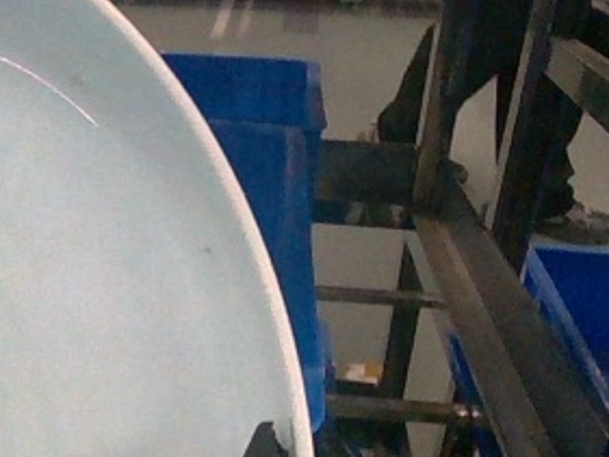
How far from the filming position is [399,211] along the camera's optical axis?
45.70 inches

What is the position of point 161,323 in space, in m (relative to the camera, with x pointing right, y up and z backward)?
(-0.019, -0.012, -0.111)

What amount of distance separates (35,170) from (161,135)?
27mm

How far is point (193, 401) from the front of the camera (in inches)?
4.16

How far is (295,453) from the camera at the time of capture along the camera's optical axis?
0.088 m

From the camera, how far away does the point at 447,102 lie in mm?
1090

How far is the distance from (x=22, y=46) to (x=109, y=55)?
2.1 centimetres

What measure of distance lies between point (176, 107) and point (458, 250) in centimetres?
90.7

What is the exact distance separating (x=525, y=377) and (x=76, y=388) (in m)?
0.632

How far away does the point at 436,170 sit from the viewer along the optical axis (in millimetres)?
1121

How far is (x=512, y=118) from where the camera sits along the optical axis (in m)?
1.056

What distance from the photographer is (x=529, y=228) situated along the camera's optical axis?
1.117m

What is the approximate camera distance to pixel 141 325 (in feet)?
0.367

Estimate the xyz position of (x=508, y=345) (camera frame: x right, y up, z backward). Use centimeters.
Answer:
(17.2, -10.1, -76.6)

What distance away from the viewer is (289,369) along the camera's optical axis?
9.1 centimetres

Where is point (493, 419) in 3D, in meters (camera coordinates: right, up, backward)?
(0.141, -0.146, -0.677)
